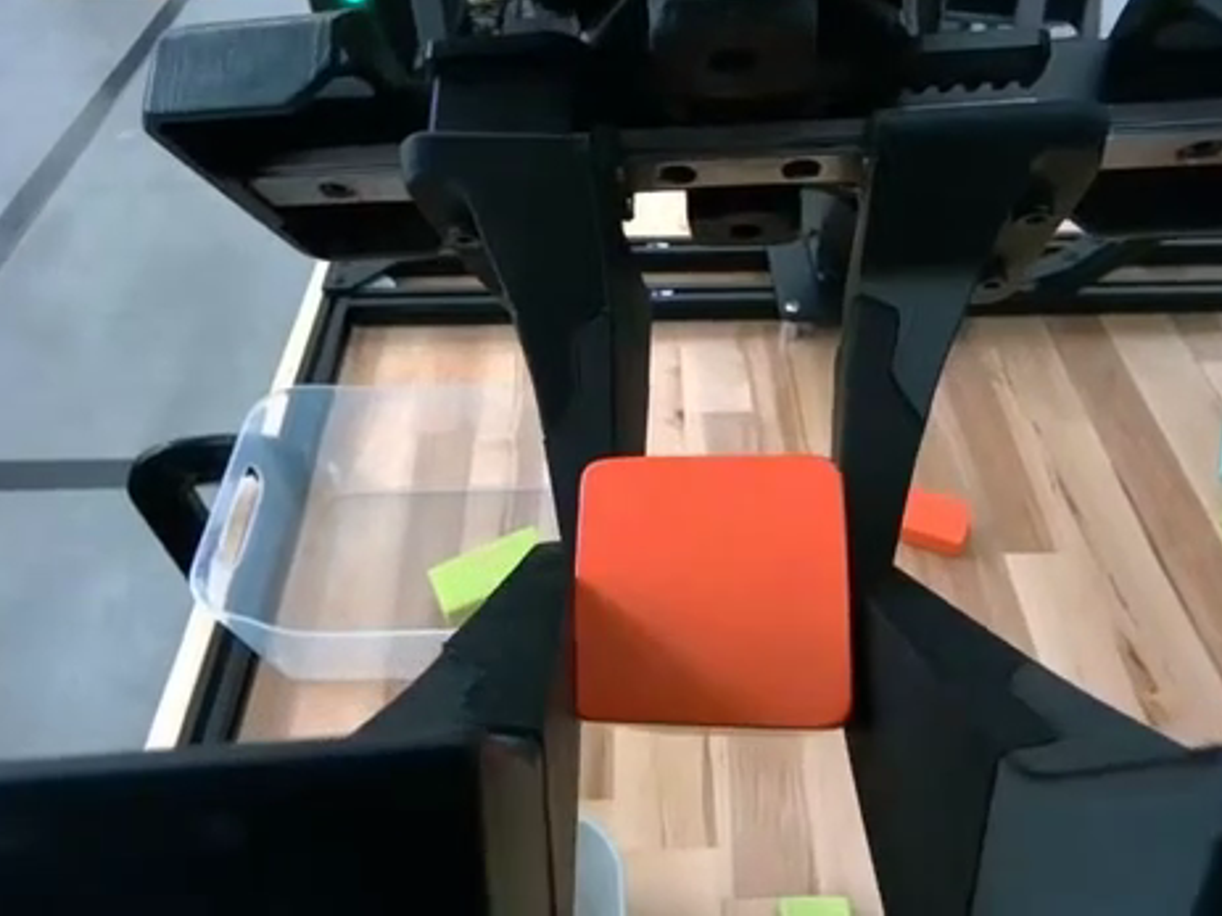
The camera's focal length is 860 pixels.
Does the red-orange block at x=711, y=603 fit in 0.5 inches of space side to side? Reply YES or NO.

NO

